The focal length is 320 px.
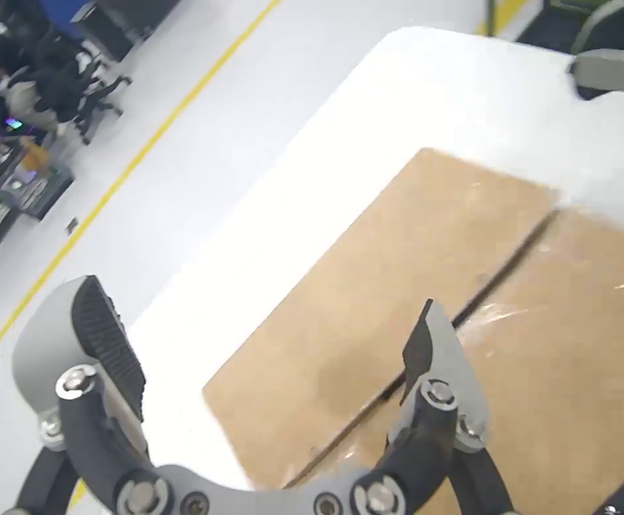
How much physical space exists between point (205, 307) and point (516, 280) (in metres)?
0.446

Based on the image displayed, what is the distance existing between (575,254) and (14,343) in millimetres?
2653

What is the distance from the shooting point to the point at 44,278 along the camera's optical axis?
6.138ft

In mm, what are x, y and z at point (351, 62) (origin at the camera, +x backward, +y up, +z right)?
(-1621, 942, 189)

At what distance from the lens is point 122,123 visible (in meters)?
2.326

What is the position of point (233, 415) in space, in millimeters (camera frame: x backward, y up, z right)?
(-265, -142, -69)

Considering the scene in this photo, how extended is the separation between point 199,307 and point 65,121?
2.899m

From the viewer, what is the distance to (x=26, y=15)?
1.857 m

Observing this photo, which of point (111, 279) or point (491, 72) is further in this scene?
point (111, 279)

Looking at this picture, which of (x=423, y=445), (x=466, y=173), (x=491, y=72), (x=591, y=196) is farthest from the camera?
(x=491, y=72)

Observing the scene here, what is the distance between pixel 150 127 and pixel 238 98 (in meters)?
0.752

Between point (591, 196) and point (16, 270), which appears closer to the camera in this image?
point (591, 196)

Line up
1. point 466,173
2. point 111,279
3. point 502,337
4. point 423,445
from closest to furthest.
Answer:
point 423,445, point 502,337, point 466,173, point 111,279

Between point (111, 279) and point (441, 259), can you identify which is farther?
point (111, 279)

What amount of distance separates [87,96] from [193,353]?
9.514 ft

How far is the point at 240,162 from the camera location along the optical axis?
160.5cm

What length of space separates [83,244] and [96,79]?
1822 mm

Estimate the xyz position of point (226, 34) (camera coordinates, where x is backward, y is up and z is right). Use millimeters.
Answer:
(-2248, 1585, -599)

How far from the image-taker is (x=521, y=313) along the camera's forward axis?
0.726ft

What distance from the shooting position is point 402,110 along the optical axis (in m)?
0.549

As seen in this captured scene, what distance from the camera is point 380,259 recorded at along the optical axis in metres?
0.273

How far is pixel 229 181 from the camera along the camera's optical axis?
157.1cm

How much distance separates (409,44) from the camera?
0.605 metres
